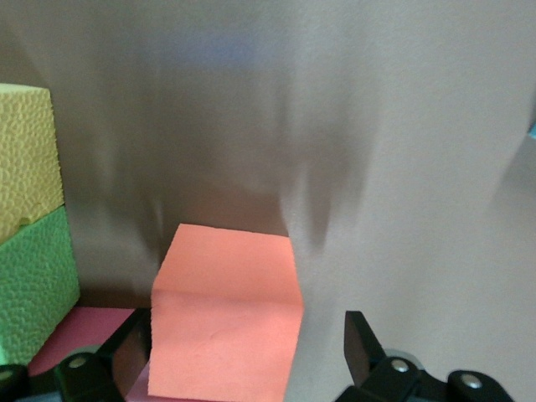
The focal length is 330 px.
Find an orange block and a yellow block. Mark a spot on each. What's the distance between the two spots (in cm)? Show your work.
Orange block: pixel (227, 314), depth ≈ 12.7 cm
Yellow block: pixel (25, 160), depth ≈ 13.9 cm
Difference across the image ≈ 10.9 cm
Depth difference = 13.9 − 12.7 = 1.2 cm
Straight-line distance = √(difference across the image² + depth difference²) = √(10.9² + 1.2²) = 11.0 cm
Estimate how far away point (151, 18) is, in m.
0.14
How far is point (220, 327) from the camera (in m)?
0.13
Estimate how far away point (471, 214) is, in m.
0.18
